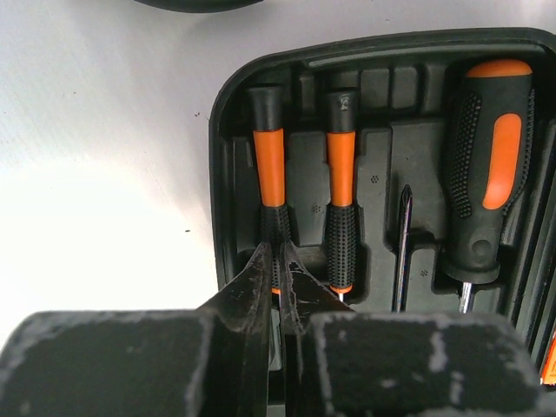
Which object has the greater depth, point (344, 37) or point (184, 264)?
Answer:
point (184, 264)
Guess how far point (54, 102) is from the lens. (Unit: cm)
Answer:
15.1cm
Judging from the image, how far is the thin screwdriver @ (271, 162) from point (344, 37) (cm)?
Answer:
6.5cm
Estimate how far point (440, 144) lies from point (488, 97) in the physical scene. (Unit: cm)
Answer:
2.6cm
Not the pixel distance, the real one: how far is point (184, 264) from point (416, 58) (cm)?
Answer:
14.8cm
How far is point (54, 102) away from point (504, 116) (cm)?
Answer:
19.0cm
